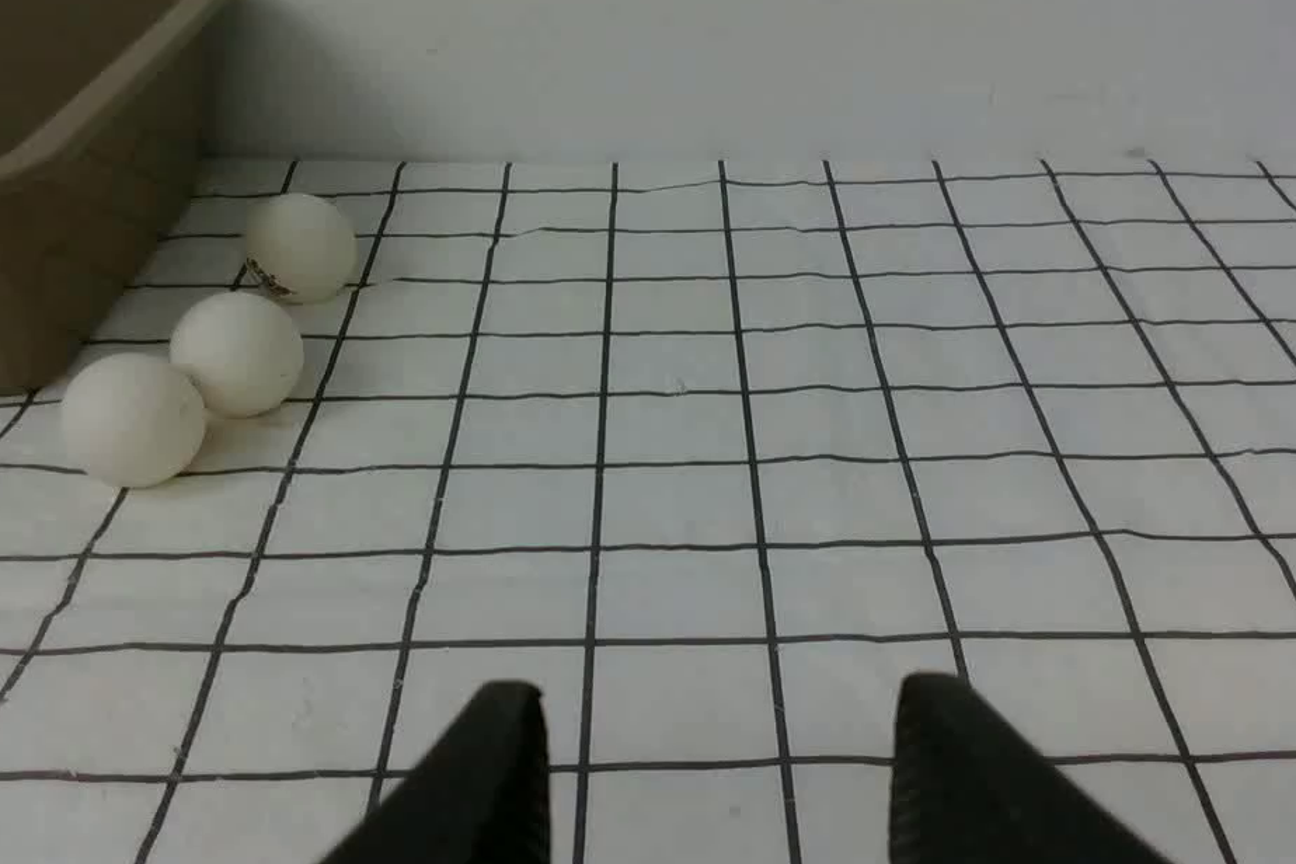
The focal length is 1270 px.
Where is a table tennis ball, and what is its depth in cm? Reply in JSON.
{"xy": [298, 227], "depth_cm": 47.2}
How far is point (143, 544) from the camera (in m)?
0.38
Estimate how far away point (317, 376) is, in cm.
45.0
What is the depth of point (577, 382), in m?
0.45
